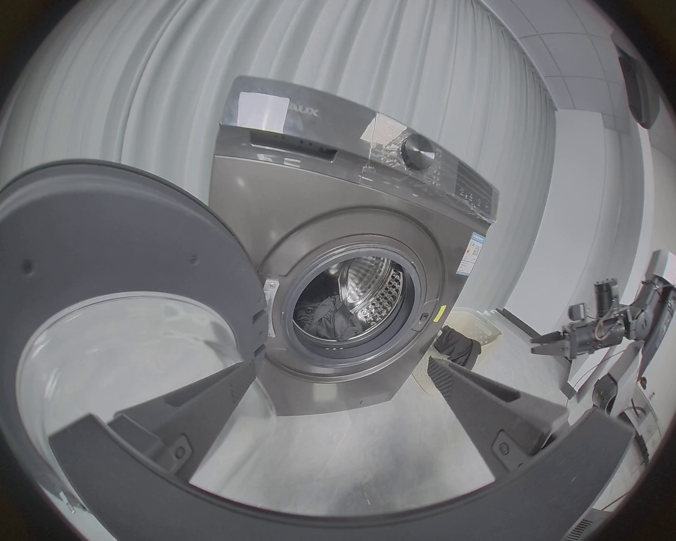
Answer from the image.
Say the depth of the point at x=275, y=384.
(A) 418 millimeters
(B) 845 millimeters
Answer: A
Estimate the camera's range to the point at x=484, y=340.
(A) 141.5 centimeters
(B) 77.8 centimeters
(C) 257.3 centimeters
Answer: B
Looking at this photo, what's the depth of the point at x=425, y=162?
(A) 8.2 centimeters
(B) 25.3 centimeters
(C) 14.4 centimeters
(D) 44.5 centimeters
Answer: B
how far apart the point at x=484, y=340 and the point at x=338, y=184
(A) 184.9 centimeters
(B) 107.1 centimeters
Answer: B
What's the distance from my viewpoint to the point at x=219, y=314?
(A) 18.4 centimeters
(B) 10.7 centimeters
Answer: A
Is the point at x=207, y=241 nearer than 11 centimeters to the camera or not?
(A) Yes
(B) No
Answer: B
